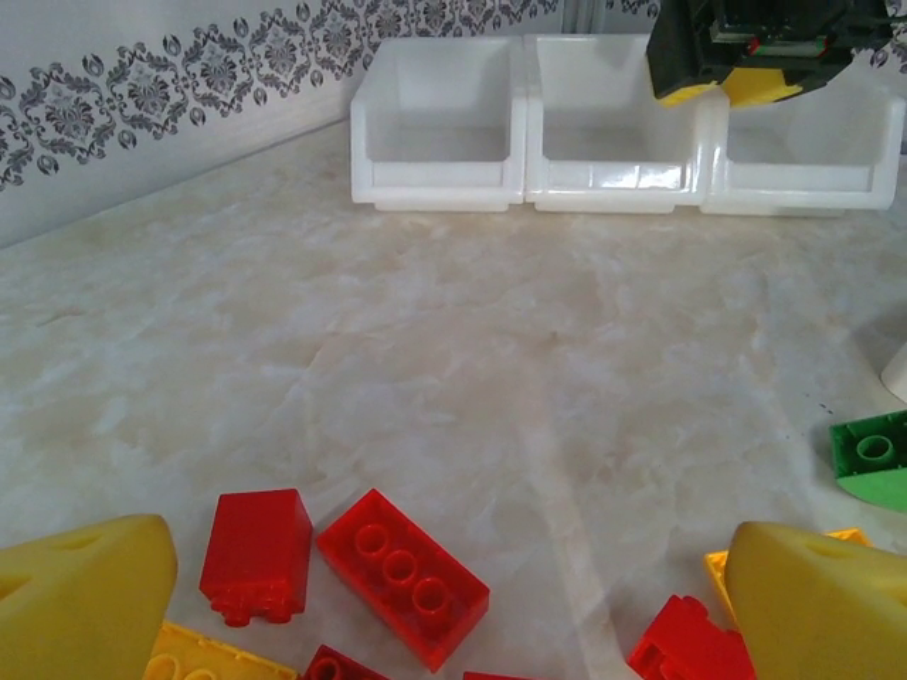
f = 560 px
Question: If the shorter red brick near (258, 554) and the long red brick near (403, 577) were swept leftward together in the camera's view, which of the long red brick near (403, 577) or the shorter red brick near (258, 554) would be at the back, liable to be bumped from behind?
A. the long red brick
B. the shorter red brick
Answer: A.

Question: Would you disagree or agree with calling it a mistake to say the shorter red brick near (258, 554) is left of the gripper from the camera's view?
A. disagree
B. agree
Answer: A.

Question: If the robot visits the green brick near (877, 454) first and then the long red brick near (403, 577), which way does it travel between them, right or left?
A. left
B. right
Answer: A.

